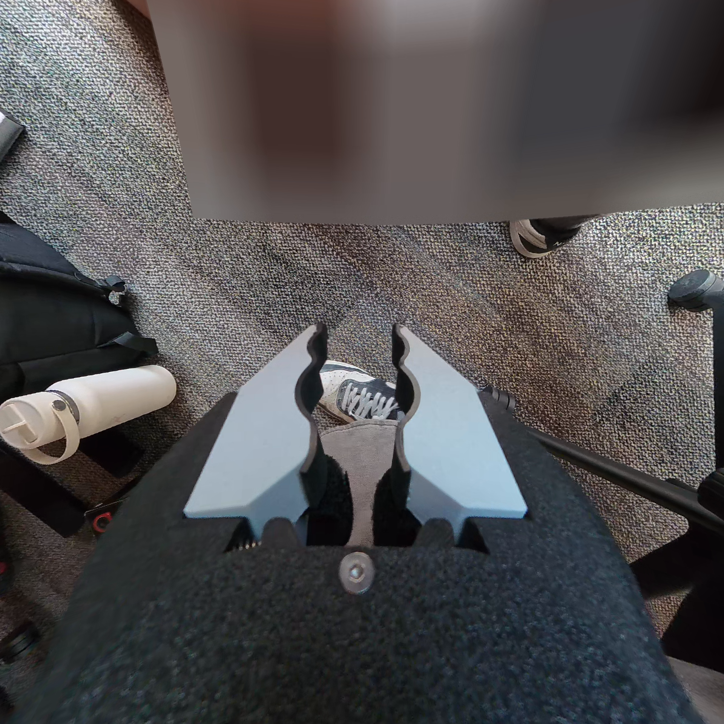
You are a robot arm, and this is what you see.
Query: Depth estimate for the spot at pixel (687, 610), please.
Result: Looks like 0.30 m.
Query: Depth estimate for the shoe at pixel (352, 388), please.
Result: Looks like 0.55 m.
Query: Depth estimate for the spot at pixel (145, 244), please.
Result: Looks like 0.59 m.
